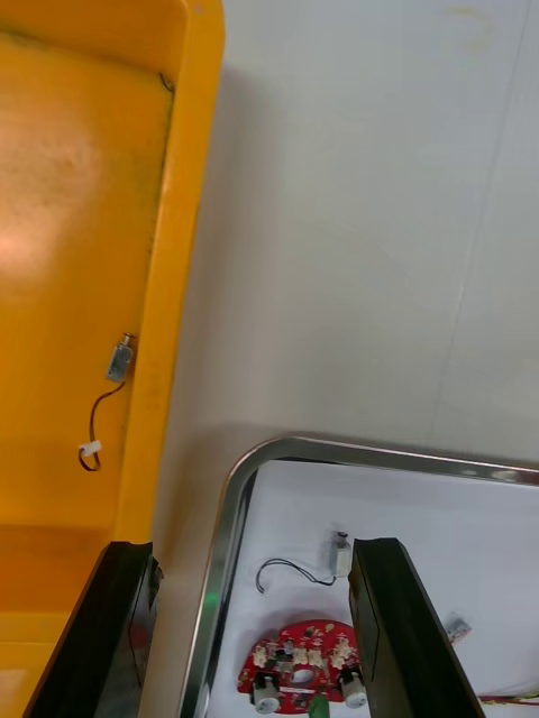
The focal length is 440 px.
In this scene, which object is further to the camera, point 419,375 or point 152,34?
point 419,375

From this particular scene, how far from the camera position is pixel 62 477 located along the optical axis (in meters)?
0.262

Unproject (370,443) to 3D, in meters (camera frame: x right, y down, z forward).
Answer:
(0.075, 0.064, 0.297)

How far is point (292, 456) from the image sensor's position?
25.7 cm

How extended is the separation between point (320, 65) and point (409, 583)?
268 mm

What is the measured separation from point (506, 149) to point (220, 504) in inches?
11.22

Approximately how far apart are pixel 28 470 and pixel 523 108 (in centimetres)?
38.0

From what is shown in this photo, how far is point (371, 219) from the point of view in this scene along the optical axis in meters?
0.273

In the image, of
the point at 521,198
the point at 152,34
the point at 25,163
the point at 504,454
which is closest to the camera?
the point at 152,34

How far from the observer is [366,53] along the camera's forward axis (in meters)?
0.256

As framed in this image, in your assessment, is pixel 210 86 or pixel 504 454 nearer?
pixel 210 86

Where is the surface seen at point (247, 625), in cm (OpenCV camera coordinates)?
(-0.8, 18.9, 29.8)

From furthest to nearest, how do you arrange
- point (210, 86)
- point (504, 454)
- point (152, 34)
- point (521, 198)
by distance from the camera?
point (504, 454), point (521, 198), point (152, 34), point (210, 86)

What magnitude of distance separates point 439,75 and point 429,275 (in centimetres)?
12.1

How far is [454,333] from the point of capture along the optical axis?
29.6 cm

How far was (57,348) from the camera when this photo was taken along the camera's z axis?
0.249m

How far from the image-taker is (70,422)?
257 millimetres

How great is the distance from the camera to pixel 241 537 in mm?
286

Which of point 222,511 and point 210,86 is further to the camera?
point 222,511

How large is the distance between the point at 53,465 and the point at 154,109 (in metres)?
0.211

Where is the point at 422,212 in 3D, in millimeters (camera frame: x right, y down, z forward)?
(104, -86, 278)

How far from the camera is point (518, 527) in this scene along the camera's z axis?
1.084 ft

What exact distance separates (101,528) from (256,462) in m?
0.108
